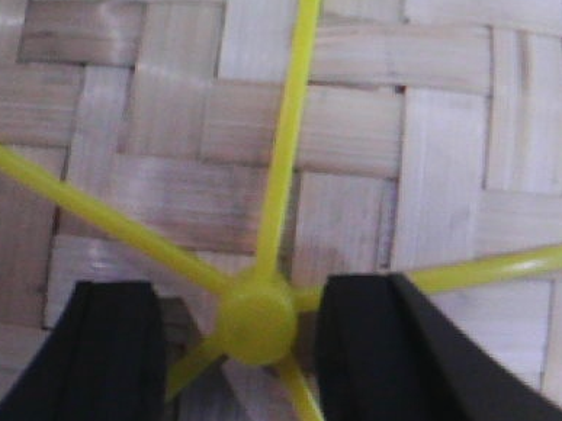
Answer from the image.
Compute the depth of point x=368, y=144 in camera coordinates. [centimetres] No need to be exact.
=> 13 cm.
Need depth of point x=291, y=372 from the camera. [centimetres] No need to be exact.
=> 13 cm.
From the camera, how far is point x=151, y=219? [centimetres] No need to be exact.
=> 13 cm.
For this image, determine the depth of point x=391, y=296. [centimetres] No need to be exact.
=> 11 cm.
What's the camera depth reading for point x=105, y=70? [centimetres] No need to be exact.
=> 13 cm.
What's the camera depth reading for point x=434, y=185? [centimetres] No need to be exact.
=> 14 cm.
